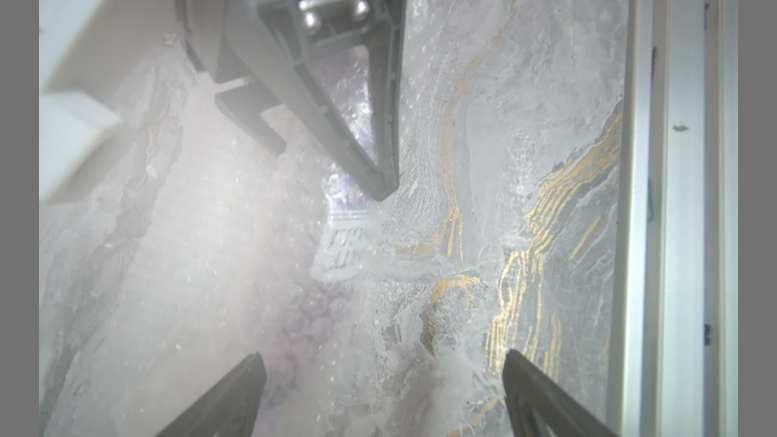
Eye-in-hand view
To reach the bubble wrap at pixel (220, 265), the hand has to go left.
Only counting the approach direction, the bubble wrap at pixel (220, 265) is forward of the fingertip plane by 8 cm.
